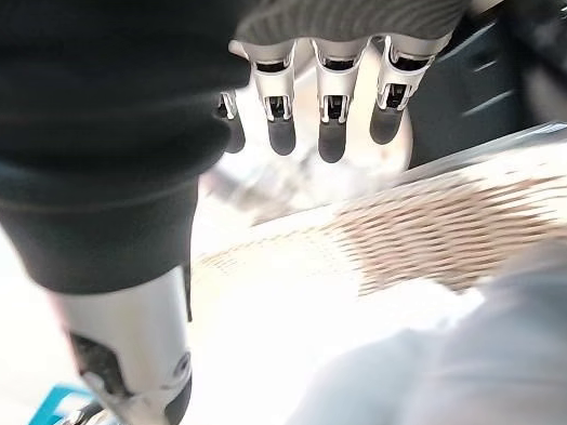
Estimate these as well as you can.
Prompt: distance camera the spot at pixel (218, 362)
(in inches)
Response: The spot at pixel (218, 362) sits about 14.1 in away.

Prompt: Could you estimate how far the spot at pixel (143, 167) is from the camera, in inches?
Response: Depth: 2.3 in.

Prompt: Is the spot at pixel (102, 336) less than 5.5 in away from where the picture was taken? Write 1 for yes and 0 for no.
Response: 1

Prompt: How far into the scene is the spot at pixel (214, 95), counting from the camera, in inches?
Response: Somewhere near 2.5 in.

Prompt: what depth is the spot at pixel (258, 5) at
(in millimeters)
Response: Approximately 64 mm.

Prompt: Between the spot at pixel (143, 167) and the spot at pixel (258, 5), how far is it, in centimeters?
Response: Roughly 3.6 cm.

